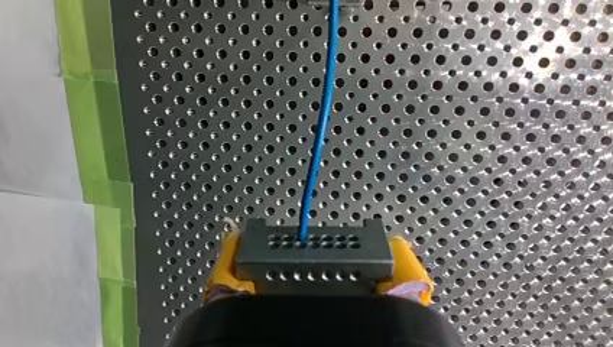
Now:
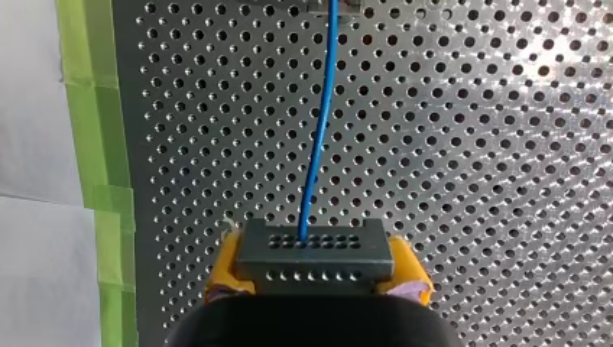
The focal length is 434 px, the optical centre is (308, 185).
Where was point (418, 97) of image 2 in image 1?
[418, 90]
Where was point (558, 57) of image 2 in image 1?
[559, 48]
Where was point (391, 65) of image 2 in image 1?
[390, 58]
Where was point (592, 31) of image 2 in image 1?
[592, 22]
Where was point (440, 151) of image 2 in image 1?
[440, 143]
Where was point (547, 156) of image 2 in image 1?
[547, 149]
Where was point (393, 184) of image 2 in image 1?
[394, 177]
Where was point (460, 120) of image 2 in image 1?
[460, 113]
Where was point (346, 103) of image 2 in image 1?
[346, 96]
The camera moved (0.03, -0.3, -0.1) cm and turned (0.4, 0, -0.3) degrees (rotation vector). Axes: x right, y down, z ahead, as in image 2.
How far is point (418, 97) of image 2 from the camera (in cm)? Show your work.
Same point in image 1: (418, 90)
Lens distortion: small
Without the rotation = (418, 90) rotated by (-0.4, 0, 0.3) degrees = (418, 94)
Disparity in y = 94 - 97 = -3 px, too small to triangulate
Depth by eye ≈ 36.2 cm
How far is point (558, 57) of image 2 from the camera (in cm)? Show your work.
Same point in image 1: (559, 48)
Lens distortion: small
Without the rotation = (559, 48) rotated by (-0.4, 0, 0.3) degrees = (559, 53)
Disparity in y = 53 - 57 = -4 px, too small to triangulate
Depth by eye ≈ 34.3 cm
